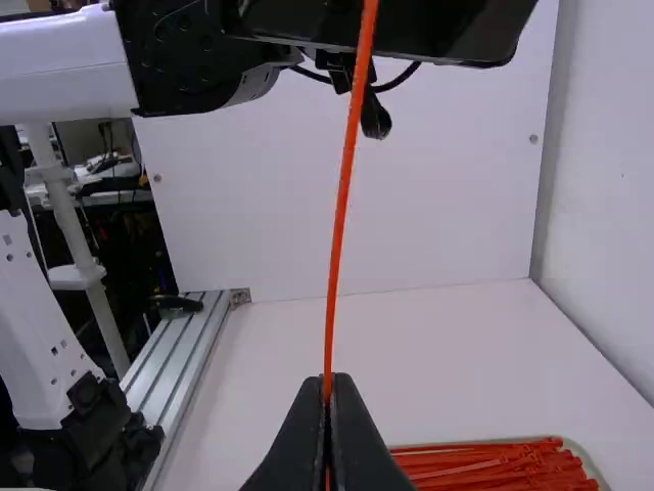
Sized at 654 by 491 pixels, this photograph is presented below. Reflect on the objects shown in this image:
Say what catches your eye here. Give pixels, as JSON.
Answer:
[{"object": "strap", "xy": [341, 225]}]

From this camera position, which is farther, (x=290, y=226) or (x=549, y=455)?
(x=290, y=226)

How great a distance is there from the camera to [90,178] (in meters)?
1.695

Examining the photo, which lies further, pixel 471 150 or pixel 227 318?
pixel 227 318

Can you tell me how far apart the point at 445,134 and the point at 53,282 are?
41.23 inches

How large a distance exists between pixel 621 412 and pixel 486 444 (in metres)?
0.205

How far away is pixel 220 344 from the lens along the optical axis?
2.513 ft

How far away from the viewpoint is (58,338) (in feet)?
1.185

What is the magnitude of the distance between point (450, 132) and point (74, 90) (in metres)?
0.662

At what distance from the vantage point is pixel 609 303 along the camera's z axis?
651mm

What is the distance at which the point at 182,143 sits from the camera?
758 millimetres

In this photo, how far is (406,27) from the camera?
117mm

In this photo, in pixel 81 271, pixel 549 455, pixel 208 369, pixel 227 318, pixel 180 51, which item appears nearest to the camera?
pixel 180 51

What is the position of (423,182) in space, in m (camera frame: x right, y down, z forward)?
(0.187, -0.133, 0.790)

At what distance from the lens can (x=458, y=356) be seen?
2.209 ft

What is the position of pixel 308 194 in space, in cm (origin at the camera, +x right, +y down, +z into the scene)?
(-4.0, -11.0, 79.7)

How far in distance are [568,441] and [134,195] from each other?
164.7cm

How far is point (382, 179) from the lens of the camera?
0.787 meters
